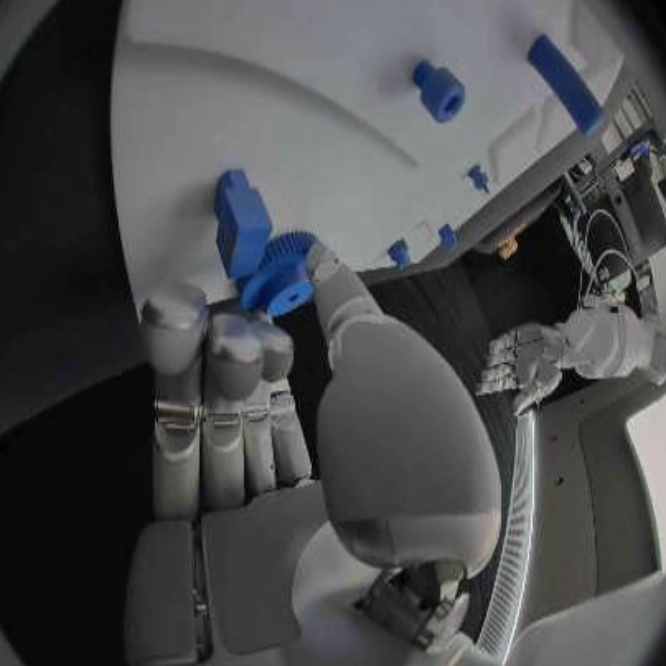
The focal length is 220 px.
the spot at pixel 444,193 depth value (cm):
18
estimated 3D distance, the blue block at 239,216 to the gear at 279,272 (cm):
7
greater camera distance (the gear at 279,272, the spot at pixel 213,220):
gear at 279,272
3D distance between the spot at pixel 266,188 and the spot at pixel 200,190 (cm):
3
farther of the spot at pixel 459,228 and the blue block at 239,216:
spot at pixel 459,228
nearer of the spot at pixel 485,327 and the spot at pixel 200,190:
spot at pixel 200,190
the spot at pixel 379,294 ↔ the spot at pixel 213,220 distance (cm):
104
